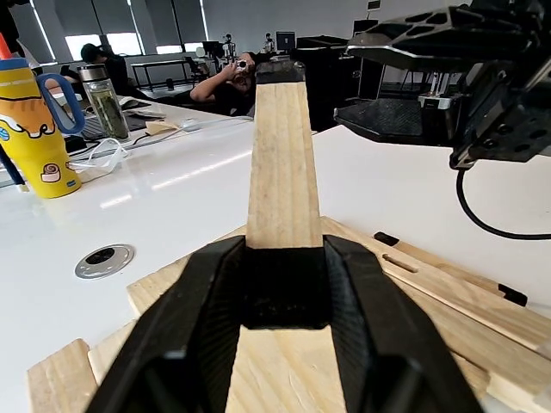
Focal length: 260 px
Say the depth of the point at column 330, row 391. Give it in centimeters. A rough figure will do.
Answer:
15 centimeters.
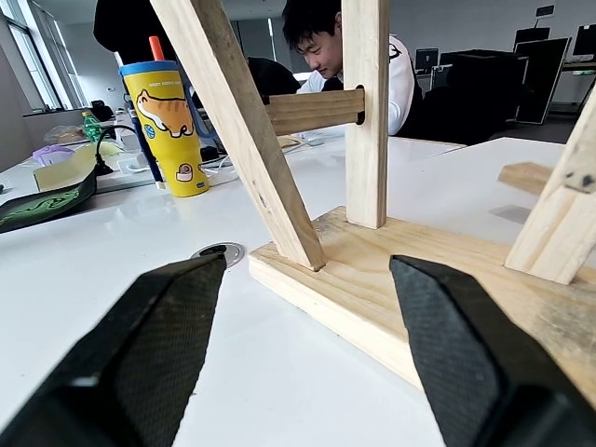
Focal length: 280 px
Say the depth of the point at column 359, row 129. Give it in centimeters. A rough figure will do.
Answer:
25 centimeters.
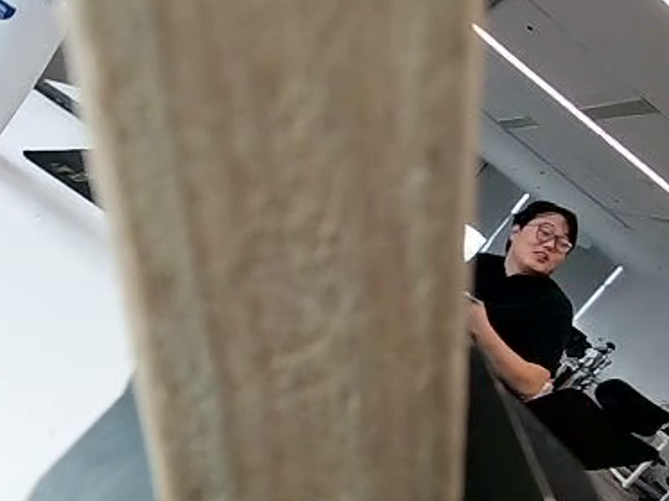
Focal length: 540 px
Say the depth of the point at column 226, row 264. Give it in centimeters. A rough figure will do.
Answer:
5 centimeters.
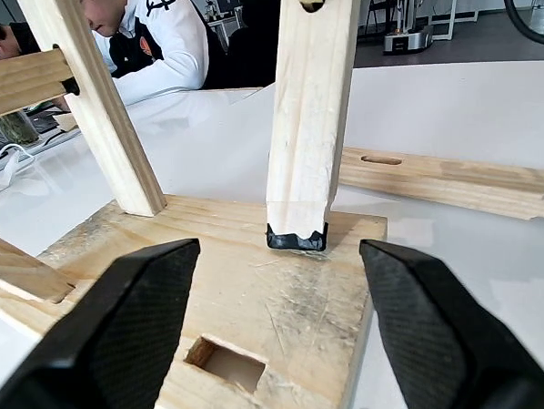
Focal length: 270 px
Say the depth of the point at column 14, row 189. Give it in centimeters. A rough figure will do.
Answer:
44 centimeters.
